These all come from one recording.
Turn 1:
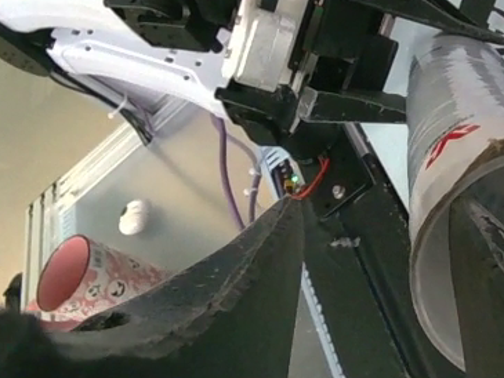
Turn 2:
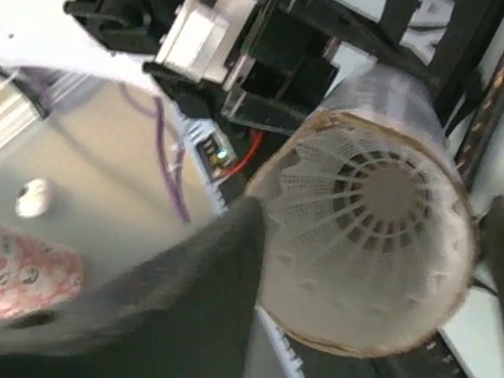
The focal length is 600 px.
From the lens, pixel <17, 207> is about 0.86 m away.
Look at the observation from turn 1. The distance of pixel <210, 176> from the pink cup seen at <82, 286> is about 0.22 m.
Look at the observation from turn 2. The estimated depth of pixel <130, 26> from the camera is 0.48 m.
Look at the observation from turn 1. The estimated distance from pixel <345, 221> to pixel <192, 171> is 0.30 m.
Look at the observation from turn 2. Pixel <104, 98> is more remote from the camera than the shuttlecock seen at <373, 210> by 0.67 m.
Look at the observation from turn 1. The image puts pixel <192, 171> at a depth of 0.86 m.
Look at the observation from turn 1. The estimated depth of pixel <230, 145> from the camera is 0.82 m.
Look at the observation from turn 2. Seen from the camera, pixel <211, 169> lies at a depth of 0.69 m.
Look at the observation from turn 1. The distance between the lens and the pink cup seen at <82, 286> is 0.68 m.
